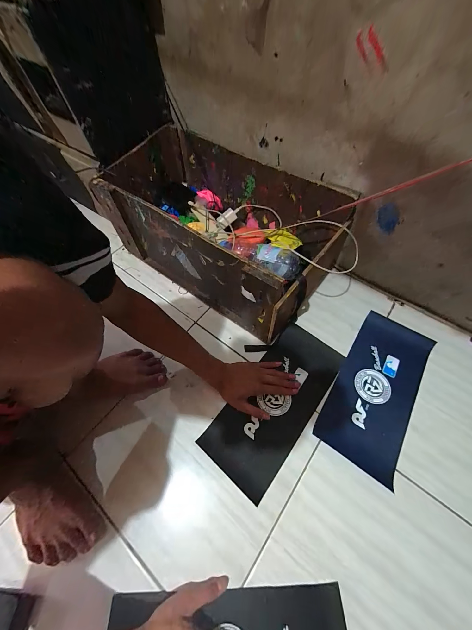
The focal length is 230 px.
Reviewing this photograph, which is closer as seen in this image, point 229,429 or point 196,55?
point 229,429

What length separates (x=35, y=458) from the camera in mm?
435

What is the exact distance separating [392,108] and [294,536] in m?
0.735

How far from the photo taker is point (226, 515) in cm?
42.4

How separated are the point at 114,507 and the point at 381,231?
810 millimetres

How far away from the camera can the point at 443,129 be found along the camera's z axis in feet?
1.182

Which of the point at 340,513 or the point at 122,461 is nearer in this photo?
the point at 340,513

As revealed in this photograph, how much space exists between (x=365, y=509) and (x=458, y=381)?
0.362 meters

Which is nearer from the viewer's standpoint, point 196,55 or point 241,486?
point 241,486

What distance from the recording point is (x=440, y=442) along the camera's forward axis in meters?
0.479

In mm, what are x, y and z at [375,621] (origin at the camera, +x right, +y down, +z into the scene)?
(217, 477, 361)

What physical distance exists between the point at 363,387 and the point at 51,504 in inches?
25.92

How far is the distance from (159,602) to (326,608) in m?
0.264

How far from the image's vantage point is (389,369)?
21.68 inches

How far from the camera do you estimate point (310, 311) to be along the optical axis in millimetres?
641

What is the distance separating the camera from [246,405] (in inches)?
19.41

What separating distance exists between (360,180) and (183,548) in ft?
2.592

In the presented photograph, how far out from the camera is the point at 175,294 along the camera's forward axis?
0.687 m

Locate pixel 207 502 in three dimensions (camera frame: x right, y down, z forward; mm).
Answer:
(-53, 353, 436)

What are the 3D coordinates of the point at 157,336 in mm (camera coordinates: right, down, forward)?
(-161, 45, 477)

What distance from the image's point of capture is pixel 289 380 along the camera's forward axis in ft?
1.756
